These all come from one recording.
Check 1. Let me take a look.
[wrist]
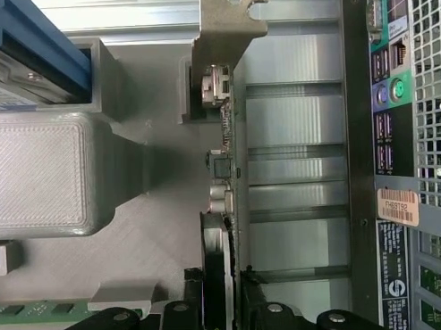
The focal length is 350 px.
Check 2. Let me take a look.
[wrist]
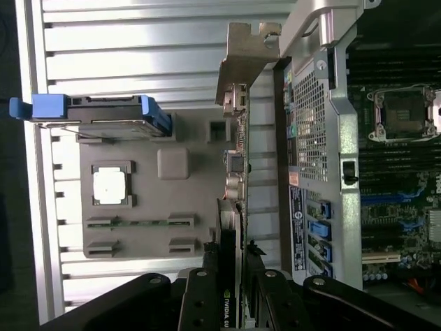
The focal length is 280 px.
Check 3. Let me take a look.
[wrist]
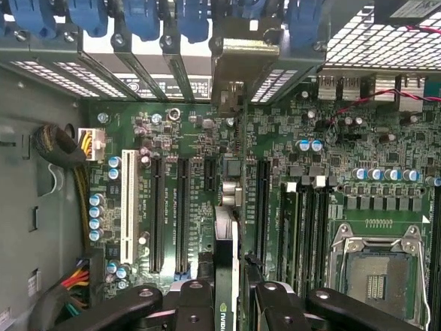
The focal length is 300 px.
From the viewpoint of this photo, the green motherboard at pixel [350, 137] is 22 cm away.
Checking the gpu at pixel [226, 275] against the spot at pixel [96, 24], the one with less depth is the spot at pixel [96, 24].
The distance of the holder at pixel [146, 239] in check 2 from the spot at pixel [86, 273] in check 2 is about 11 cm.
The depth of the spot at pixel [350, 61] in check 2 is 38 cm.
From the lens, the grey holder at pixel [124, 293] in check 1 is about 20 cm away.
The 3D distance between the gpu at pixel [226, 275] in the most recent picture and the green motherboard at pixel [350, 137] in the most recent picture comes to 15 cm.
